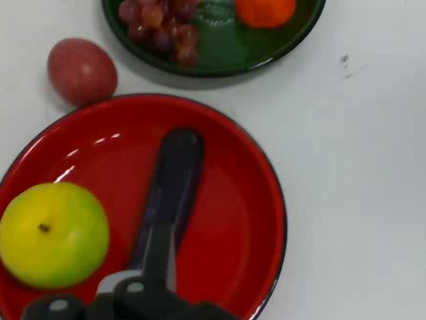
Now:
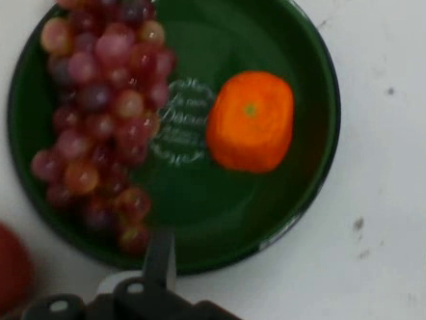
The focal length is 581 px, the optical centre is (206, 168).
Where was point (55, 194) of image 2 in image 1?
[134, 29]
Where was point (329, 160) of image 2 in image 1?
[320, 9]
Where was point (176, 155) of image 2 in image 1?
[215, 20]
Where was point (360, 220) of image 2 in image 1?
[346, 56]
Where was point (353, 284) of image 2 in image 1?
[341, 95]
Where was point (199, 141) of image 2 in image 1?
[231, 12]
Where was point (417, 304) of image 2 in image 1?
[388, 105]
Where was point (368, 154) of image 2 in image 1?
[350, 17]
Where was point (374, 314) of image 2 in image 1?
[357, 112]
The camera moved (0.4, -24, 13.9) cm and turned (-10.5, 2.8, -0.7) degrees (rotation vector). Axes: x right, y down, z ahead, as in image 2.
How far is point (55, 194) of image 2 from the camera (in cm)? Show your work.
Same point in image 1: (134, 29)
Lens distortion: small
Corrected for the turn = (134, 29) rotated by (10.5, -2.8, 0.7) degrees = (102, -93)
Parallax in y = -93 − 194 = -287 px
Pixels from centre = -93 − 168 = -261 px
Depth = (focal length × move down − pixels from centre × move ahead) / parallax = (581 × (-24) − (-261) × 13.9) / (-287) = (-13944 − (-3627.9)) / (-287) = -10316.1 / (-287) = 35.9 cm
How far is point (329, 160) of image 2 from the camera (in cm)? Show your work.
Same point in image 1: (320, 9)
Lens distortion: small
Corrected for the turn = (320, 9) rotated by (10.5, -2.8, 0.7) degrees = (300, -110)
Parallax in y = -110 − 160 = -270 px
Pixels from centre = -110 − 168 = -278 px
Depth = (focal length × move down − pixels from centre × move ahead) / parallax = (581 × (-24) − (-278) × 13.9) / (-270) = (-13944 − (-3864.2)) / (-270) = -10079.8 / (-270) = 37.3 cm
